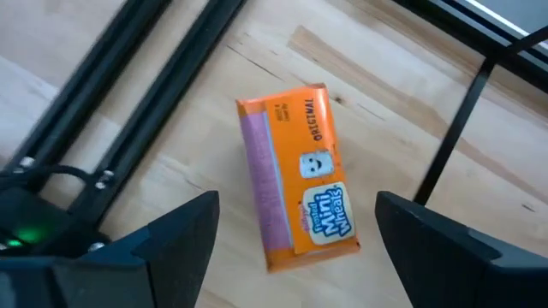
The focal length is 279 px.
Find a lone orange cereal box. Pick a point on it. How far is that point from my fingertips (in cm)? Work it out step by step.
Where the fingertips would meet: at (301, 204), depth ~ 11.0 cm
Lone orange cereal box: at (298, 179), depth ~ 11.1 cm
Ahead = object depth - fingertip depth = 11.1 - 11.0 = 0.1 cm
Right of the fingertips ~ -0.1 cm
Down from the fingertips ~ -1.0 cm
Straight-line distance = sqrt(ahead**2 + right**2 + down**2) = sqrt(0.1**2 + (-0.1)**2 + (-1.0)**2) = 1.0 cm
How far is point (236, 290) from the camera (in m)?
0.228
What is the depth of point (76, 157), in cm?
21.8
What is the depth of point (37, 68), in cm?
21.6
